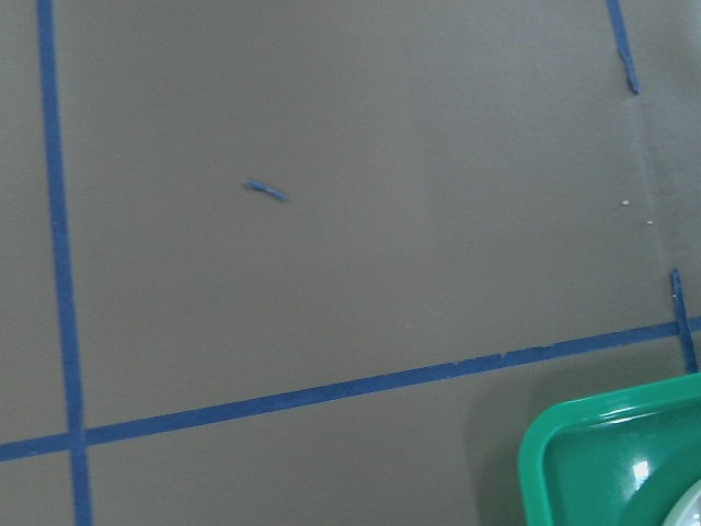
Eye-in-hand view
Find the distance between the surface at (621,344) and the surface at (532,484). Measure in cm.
11
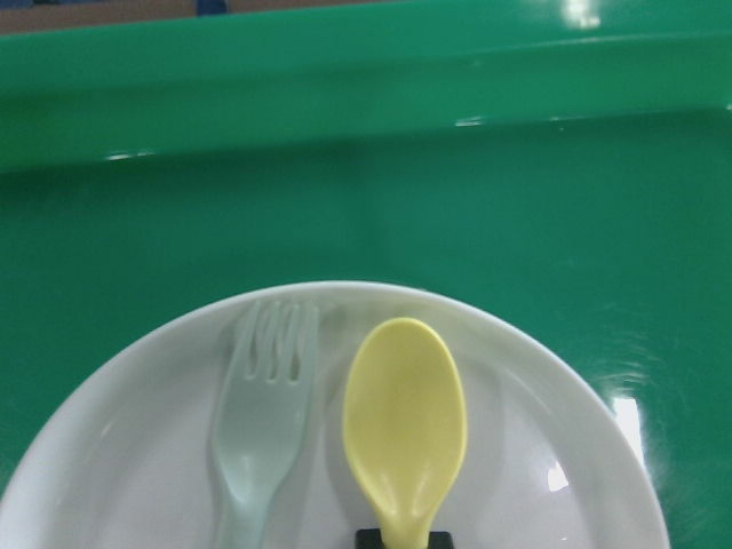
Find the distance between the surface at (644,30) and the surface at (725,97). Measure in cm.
5
